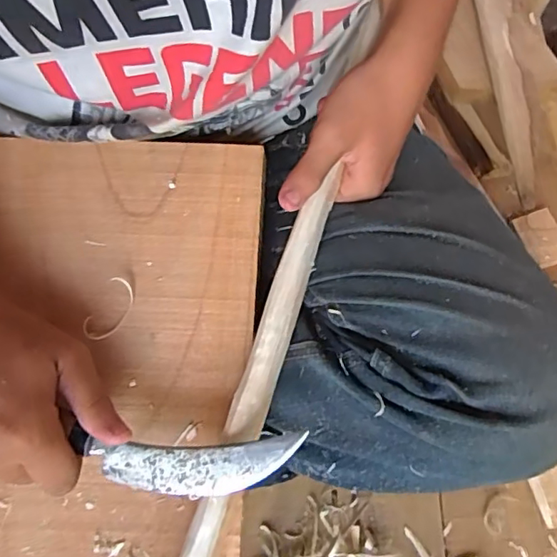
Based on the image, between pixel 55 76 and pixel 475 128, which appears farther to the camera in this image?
pixel 475 128

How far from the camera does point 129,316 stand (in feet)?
1.117

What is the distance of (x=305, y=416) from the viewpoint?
1.101ft

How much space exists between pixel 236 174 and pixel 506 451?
9.00 inches

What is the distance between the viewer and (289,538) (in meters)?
0.489

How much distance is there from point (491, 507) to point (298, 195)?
0.341 meters

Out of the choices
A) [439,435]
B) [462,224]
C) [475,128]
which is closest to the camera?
[439,435]

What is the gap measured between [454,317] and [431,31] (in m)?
0.181

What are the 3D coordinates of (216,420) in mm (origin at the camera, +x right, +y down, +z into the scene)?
(-36, 84, 332)

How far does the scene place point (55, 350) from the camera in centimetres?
29.7

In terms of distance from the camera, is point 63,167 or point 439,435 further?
point 63,167

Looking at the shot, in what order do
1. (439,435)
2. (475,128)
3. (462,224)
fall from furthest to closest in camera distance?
(475,128) → (462,224) → (439,435)

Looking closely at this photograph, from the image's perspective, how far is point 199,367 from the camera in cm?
33.7

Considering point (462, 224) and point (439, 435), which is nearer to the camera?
point (439, 435)

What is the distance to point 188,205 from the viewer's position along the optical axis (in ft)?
1.144

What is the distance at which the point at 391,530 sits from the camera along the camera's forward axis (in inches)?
18.96

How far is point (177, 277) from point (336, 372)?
11.6 cm

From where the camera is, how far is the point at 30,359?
28.9cm

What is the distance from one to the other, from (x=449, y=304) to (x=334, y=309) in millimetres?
69

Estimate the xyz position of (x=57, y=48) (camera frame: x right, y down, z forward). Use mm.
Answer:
(-117, -123, 280)

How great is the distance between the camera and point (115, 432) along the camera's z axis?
0.969 feet

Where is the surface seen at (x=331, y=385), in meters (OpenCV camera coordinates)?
(0.032, 0.061, 0.318)

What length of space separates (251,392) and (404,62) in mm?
220
